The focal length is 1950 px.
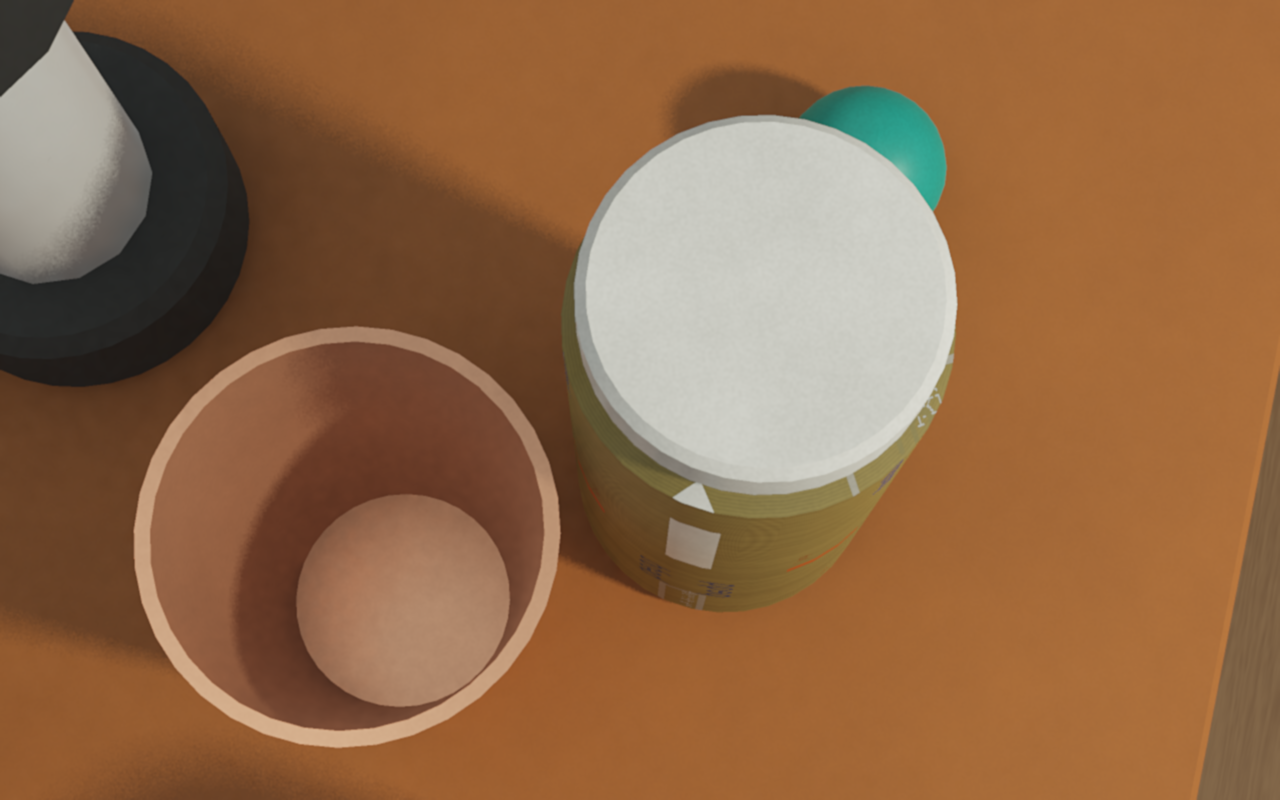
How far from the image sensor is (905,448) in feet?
1.115

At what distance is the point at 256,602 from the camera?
0.433 m

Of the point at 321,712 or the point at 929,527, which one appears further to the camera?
the point at 929,527

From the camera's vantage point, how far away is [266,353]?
1.245 ft

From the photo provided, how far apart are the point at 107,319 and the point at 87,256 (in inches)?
0.60

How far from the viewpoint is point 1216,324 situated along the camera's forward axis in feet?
1.594

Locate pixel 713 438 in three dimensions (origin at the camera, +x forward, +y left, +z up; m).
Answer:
(0.321, -0.012, -0.006)

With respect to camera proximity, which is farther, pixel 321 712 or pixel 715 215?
pixel 321 712

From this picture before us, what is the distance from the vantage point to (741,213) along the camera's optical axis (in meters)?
0.330

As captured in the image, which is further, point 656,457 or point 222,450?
point 222,450

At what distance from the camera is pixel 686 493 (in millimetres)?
337

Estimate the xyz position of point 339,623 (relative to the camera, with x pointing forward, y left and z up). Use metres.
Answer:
(0.463, 0.071, -0.053)

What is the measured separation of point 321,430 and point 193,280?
0.060 m

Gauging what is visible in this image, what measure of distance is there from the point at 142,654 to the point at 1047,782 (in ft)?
0.711

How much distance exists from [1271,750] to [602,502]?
91.5 cm

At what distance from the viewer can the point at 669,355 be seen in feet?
1.063

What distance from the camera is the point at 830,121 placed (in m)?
0.459
